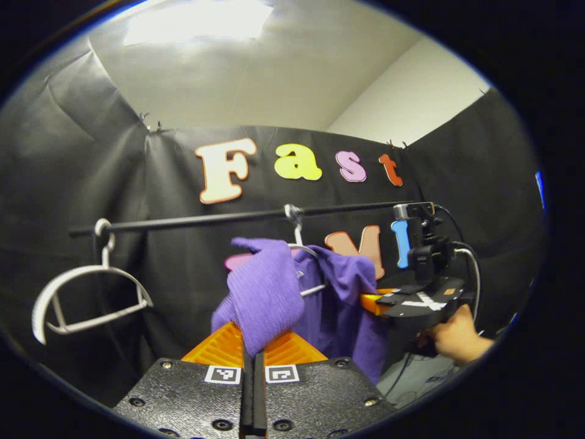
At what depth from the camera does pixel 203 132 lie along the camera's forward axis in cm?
83.7

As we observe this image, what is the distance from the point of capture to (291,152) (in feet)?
3.04

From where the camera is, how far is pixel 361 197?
95.6cm

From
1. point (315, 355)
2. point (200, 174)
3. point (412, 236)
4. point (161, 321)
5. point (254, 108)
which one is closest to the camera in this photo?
point (315, 355)

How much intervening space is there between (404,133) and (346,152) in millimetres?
997

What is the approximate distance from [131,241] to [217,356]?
58.3 centimetres

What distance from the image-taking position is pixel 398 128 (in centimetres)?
151.3

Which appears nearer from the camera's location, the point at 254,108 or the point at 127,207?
the point at 127,207

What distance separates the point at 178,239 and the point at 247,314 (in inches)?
24.30

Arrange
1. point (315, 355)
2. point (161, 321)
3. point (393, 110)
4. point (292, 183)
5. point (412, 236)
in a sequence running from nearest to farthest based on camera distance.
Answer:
point (315, 355)
point (161, 321)
point (292, 183)
point (412, 236)
point (393, 110)

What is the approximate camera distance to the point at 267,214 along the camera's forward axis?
1.177 feet

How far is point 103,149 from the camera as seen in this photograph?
1.146 feet

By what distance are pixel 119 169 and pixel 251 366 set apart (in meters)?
0.72

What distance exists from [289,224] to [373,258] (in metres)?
0.43

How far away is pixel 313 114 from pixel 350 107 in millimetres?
510

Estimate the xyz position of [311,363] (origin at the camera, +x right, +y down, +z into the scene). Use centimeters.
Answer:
(1.4, 7.6, 6.9)

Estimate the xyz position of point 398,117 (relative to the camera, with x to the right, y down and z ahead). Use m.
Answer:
(1.125, -1.120, 1.485)

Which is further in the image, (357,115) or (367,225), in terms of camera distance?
(357,115)

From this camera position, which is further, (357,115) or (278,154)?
(357,115)

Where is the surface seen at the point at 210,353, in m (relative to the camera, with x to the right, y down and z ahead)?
(-0.038, 0.081, 0.072)

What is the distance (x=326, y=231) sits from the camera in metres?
0.80

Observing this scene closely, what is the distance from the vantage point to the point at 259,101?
181.0cm

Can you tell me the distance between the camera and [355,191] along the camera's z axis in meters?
0.96
